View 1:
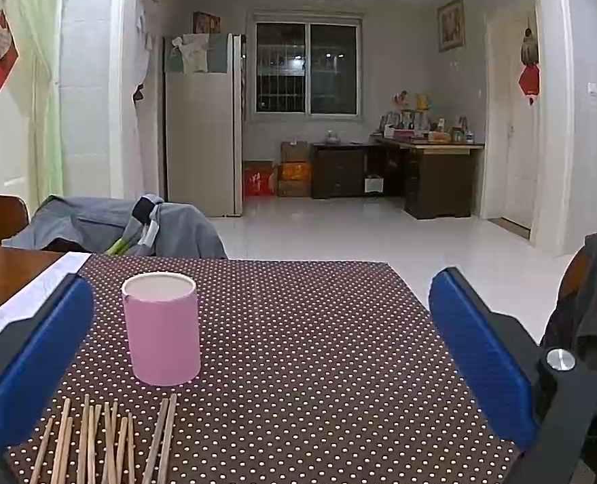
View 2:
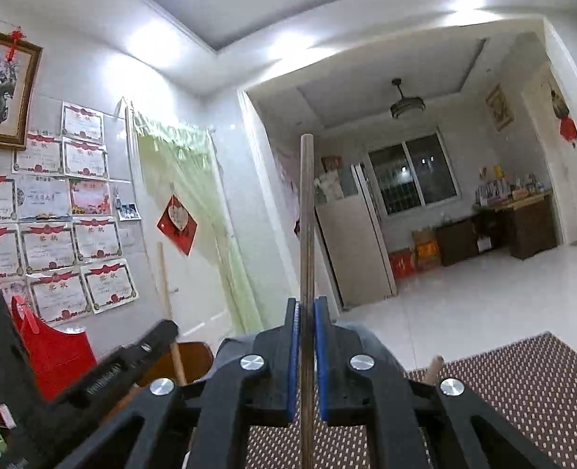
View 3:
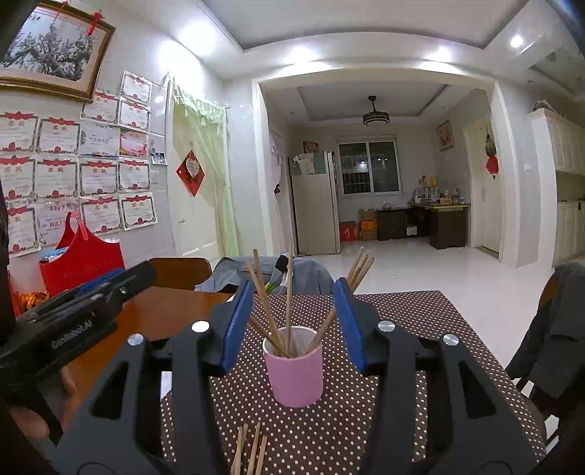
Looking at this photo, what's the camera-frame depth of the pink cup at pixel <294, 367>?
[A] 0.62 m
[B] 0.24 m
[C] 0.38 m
B

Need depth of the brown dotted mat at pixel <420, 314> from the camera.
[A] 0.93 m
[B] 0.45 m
B

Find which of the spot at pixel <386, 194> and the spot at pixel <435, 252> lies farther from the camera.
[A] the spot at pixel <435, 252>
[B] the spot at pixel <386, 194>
B

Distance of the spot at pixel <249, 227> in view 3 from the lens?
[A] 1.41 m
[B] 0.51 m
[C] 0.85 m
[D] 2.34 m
D

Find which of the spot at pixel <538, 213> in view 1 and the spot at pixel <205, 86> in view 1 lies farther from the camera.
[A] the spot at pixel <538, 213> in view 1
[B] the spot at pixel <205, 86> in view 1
B

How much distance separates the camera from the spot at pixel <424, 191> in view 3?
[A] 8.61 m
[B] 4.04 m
B

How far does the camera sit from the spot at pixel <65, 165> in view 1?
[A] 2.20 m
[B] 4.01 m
A

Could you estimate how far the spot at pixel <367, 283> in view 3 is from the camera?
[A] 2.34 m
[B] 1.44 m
A

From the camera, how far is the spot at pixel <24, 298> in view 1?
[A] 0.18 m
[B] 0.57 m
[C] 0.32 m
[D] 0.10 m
B

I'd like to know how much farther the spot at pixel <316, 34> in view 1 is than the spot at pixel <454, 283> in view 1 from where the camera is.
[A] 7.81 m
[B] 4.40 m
B

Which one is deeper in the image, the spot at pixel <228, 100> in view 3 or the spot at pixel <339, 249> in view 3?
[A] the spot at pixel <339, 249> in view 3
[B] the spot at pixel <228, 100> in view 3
A

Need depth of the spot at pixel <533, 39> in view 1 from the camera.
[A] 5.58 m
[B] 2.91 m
B

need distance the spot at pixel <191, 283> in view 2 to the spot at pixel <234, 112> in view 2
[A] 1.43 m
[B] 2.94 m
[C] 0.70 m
A

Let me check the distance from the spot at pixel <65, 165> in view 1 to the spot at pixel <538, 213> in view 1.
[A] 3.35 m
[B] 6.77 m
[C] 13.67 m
A

